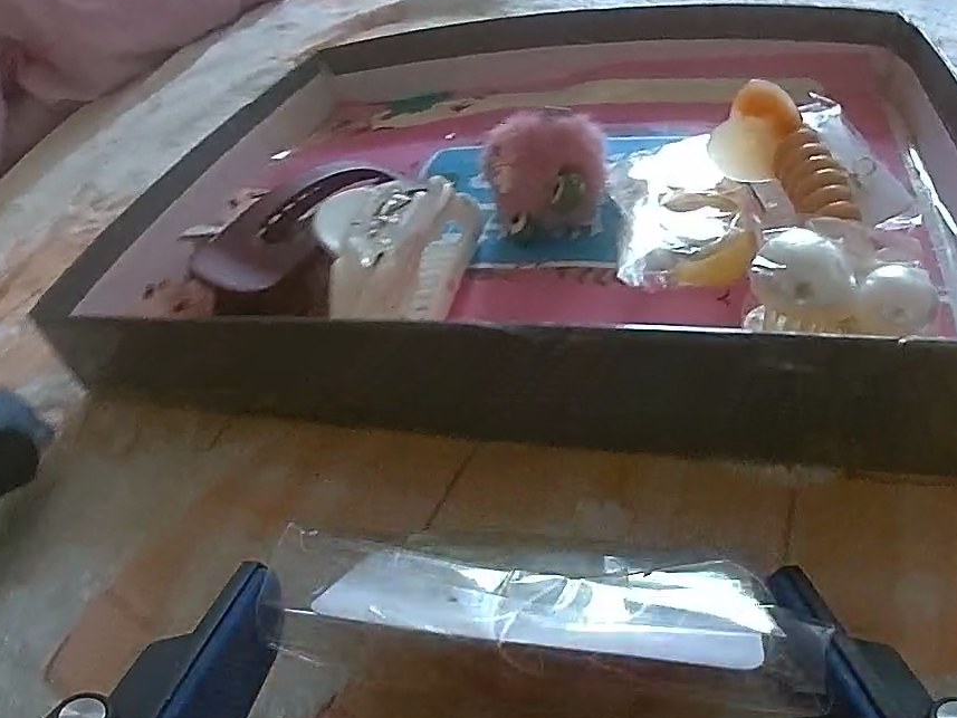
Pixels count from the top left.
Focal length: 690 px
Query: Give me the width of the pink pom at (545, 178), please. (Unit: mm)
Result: approximately 37 millimeters
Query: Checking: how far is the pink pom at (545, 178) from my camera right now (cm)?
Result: approximately 19.5 centimeters
